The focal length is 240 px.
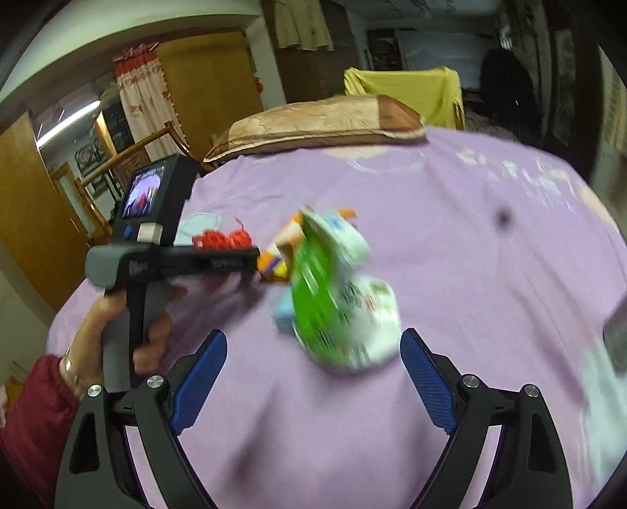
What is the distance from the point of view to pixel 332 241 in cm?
12.4

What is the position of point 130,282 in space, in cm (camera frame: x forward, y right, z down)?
(12.6, -12.1, 1.0)

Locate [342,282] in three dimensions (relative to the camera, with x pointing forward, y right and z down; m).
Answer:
(0.124, 0.015, 0.008)

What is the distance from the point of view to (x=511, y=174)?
0.306 metres

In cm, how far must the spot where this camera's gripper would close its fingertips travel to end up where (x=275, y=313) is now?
5.6

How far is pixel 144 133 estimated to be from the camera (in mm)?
1236

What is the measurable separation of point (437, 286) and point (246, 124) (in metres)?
0.620

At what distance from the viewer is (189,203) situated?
17.48 inches

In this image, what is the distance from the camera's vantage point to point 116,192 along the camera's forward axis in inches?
110.04

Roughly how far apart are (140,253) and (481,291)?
0.877 ft

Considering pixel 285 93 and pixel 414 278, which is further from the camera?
pixel 285 93

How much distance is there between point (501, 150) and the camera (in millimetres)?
378

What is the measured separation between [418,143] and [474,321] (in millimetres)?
458

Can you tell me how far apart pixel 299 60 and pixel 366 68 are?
8.983 feet

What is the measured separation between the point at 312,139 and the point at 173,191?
0.443m

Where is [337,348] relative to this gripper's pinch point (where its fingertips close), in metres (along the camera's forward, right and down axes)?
(0.004, 0.013, 0.010)

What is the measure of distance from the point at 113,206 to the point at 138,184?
4563mm

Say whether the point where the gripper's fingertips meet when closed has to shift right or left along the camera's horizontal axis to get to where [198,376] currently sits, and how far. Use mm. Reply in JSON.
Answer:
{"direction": "left", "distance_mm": 46}

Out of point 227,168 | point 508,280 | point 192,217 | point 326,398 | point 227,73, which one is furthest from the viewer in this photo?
point 227,73

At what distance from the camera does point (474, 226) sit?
0.760 feet

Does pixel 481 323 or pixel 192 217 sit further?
pixel 192 217

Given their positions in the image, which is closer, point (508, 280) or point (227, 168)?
point (508, 280)

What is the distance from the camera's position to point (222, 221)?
1.150 feet

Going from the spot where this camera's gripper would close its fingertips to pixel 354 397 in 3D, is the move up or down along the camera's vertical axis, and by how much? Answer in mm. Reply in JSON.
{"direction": "down", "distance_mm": 49}

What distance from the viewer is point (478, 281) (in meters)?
0.180

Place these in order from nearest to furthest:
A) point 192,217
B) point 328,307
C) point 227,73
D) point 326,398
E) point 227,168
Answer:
point 328,307 < point 326,398 < point 192,217 < point 227,168 < point 227,73

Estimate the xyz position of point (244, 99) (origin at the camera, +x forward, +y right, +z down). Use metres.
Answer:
(1.935, -0.698, -1.694)
